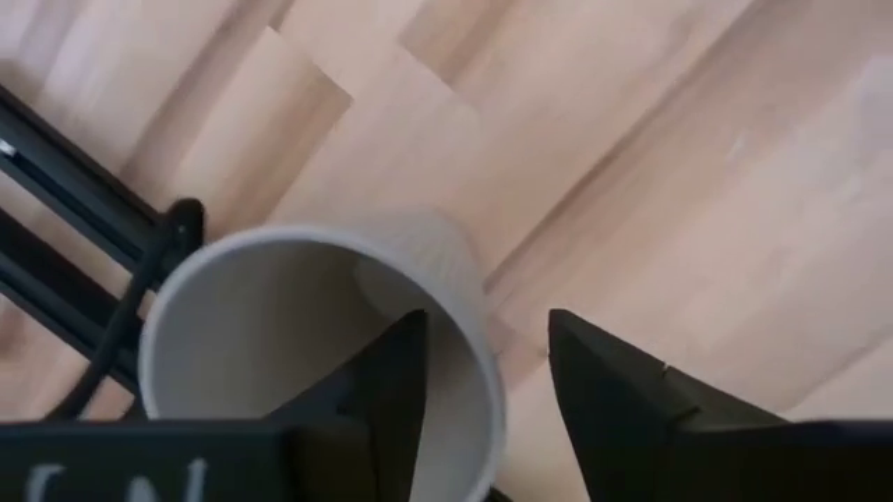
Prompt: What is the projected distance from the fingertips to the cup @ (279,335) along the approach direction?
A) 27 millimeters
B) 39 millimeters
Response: B)

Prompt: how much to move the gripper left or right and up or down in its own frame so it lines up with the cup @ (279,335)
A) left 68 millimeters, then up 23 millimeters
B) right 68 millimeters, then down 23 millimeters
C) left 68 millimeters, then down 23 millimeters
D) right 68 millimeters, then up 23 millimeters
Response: C)

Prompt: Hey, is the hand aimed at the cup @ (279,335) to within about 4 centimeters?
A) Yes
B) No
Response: B)

